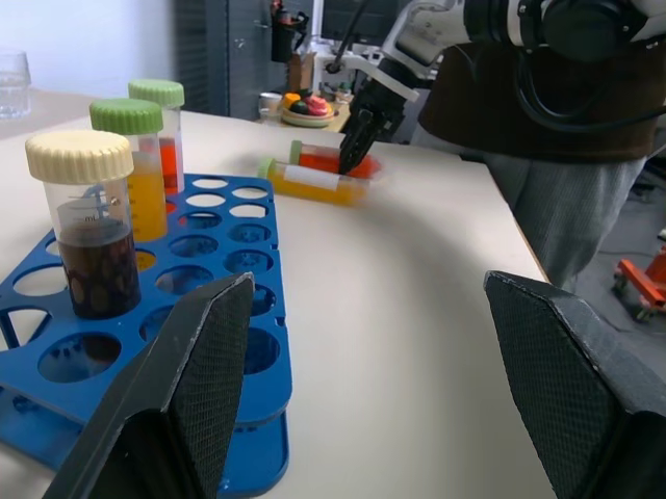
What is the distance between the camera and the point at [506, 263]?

37 cm

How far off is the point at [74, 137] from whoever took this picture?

15 cm

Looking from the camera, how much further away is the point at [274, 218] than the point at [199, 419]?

21 cm

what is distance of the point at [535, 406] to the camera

8 cm

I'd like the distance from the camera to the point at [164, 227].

24 cm

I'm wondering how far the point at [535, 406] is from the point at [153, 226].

22 cm

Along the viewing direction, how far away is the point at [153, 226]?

23 cm

